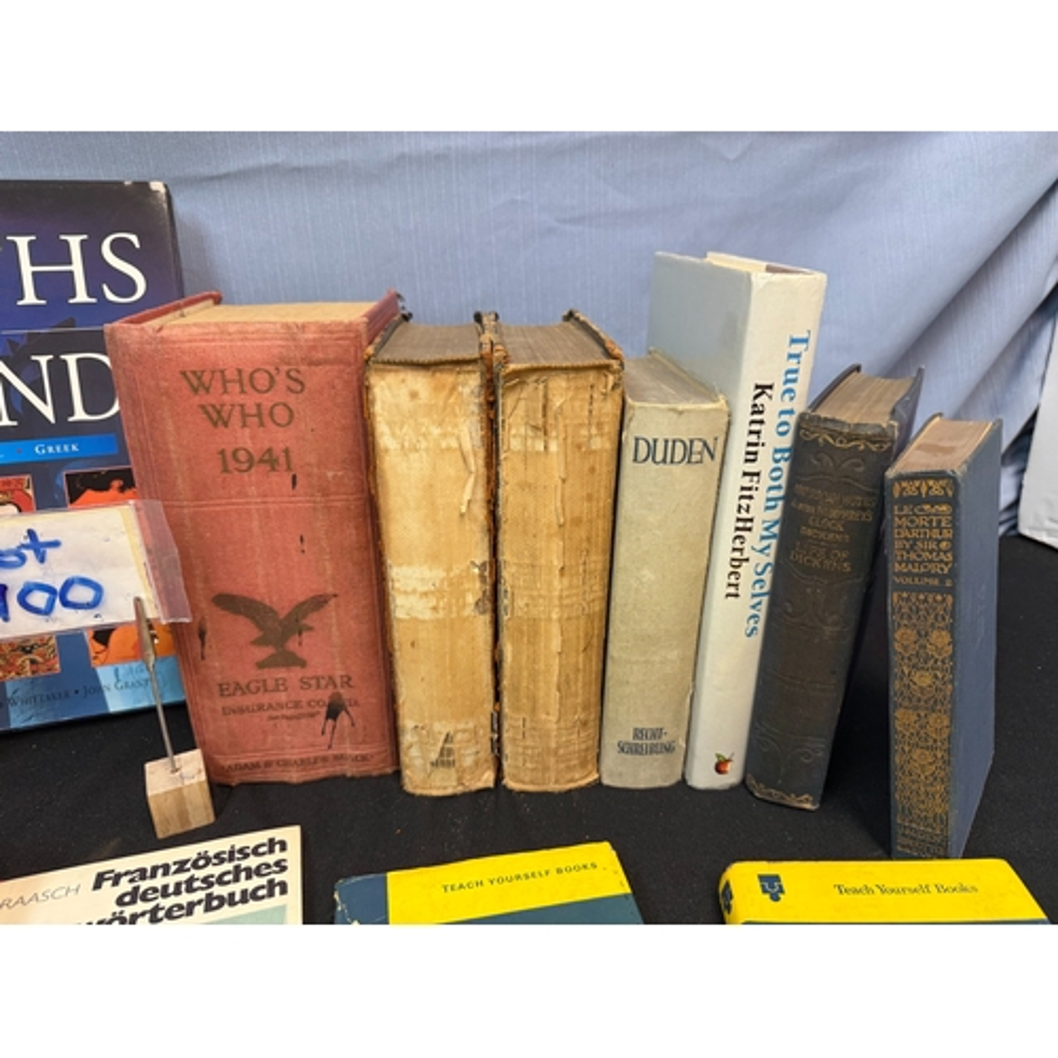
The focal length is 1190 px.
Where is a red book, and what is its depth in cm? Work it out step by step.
Position in the image: (267, 525)
Opposite edges: (229, 305), (305, 779)
Size in the image = sqrt((305 - 229)^2 + (779 - 305)^2) = 480 px
Real size ≈ 20.9 cm
Distance from the camera = focal length * real size / size in the image = 1190 * 20.9 / 480 = 51.8 cm
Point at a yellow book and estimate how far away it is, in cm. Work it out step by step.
Position in the image: (877, 894)
Opposite edges: (720, 894), (1029, 894)
Size in the image = 1029 - 720 = 309 px
Real size ≈ 12.6 cm
Distance from the camera = focal length * real size / size in the image = 1190 * 12.6 / 309 = 48.5 cm
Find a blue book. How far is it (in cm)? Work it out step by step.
Position in the image: (940, 631)
Opposite edges: (932, 855), (949, 420)
Size in the image = sqrt((949 - 932)^2 + (855 - 420)^2) = 435 px
Real size ≈ 18.2 cm
Distance from the camera = focal length * real size / size in the image = 1190 * 18.2 / 435 = 49.8 cm
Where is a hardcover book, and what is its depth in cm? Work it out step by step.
Position in the image: (762, 403)
Opposite edges: (724, 788), (745, 259)
Size in the image = sqrt((745 - 724)^2 + (788 - 259)^2) = 529 px
Real size ≈ 23.0 cm
Distance from the camera = focal length * real size / size in the image = 1190 * 23.0 / 529 = 51.7 cm
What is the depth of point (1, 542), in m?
0.49
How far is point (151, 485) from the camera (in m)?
0.51
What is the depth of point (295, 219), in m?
0.62
